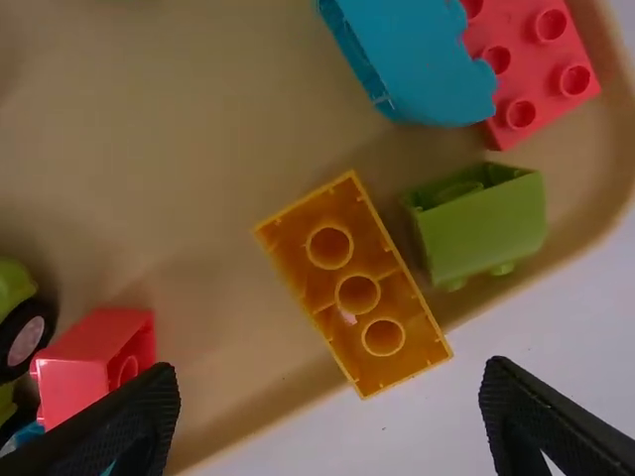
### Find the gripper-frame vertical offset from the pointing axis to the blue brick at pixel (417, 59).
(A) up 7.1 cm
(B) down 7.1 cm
(A)

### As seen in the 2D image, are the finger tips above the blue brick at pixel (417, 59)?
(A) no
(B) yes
(A)

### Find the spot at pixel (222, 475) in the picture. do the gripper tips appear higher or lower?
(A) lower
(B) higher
(B)

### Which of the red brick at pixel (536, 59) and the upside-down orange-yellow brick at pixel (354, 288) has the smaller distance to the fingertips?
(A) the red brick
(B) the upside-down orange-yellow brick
(B)

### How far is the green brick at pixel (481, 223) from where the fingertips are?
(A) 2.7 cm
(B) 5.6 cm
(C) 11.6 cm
(B)

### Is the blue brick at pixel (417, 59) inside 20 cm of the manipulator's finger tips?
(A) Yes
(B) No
(A)

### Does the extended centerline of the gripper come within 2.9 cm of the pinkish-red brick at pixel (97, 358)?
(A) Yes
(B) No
(B)

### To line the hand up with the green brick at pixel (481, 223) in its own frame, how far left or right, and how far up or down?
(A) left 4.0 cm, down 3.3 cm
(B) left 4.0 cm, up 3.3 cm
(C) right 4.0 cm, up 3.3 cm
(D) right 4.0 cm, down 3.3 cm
(C)

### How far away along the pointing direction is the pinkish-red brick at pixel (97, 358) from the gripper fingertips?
1.3 cm

